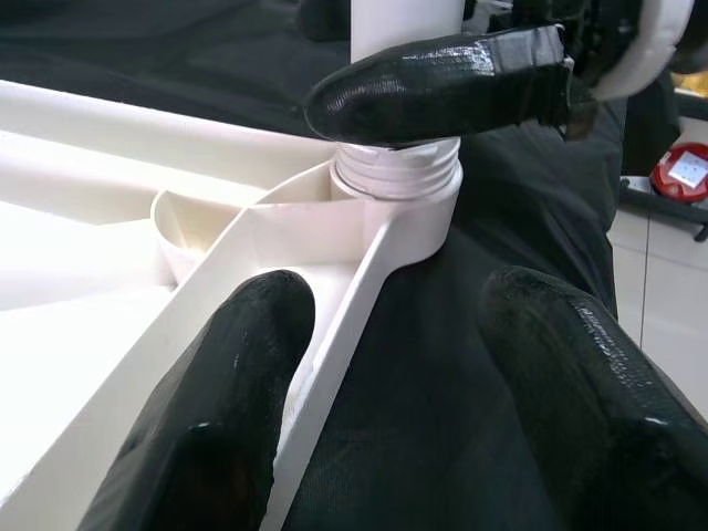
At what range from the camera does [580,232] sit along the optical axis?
0.622 feet

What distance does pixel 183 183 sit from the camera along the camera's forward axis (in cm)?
18.4

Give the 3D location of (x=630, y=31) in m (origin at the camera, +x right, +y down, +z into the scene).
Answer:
(0.076, -0.065, 0.125)

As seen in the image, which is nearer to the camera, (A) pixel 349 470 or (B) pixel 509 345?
(B) pixel 509 345

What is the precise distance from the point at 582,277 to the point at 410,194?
0.274ft

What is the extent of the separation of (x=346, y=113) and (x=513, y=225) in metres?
0.11

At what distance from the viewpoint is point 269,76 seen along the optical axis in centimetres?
26.7

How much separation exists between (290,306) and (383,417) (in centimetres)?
5.8

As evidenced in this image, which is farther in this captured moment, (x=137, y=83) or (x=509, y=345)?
(x=137, y=83)

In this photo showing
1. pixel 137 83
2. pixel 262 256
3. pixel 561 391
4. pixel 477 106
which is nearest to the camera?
pixel 561 391

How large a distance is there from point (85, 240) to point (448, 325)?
0.386ft

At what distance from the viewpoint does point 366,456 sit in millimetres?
124

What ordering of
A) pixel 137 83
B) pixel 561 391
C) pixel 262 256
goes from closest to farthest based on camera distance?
1. pixel 561 391
2. pixel 262 256
3. pixel 137 83

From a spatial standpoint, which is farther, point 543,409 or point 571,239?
point 571,239

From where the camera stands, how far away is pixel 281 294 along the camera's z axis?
8.9 cm

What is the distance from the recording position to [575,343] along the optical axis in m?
0.07

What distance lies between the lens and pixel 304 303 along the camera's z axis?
10.3 cm

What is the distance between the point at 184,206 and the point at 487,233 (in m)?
0.12

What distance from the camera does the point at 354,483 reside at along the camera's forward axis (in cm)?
11.9

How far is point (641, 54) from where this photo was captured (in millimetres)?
126

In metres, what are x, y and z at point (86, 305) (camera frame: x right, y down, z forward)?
(-0.088, 0.014, 0.146)

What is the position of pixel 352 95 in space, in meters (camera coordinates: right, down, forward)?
(-0.001, -0.041, 0.109)

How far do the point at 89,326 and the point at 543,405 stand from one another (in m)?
0.13
